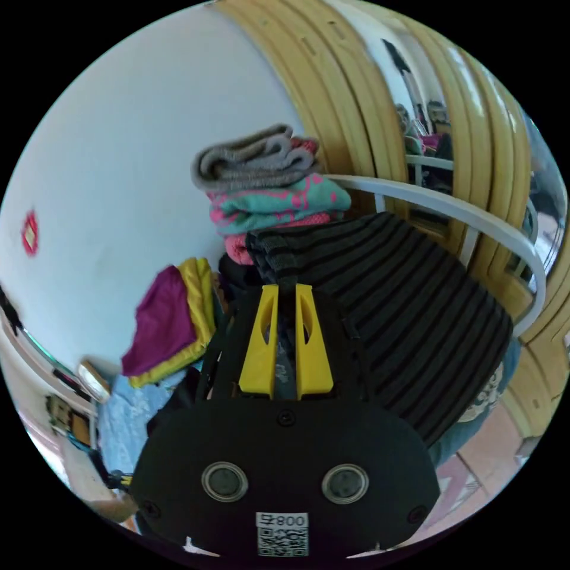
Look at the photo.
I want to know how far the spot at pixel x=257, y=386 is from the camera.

5.9 centimetres

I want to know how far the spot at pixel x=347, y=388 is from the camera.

5.8 centimetres

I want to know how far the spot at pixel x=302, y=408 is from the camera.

4.7 centimetres

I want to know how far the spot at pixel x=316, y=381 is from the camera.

6.2 centimetres

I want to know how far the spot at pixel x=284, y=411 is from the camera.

4.6 centimetres

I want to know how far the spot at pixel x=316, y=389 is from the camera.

5.9 centimetres

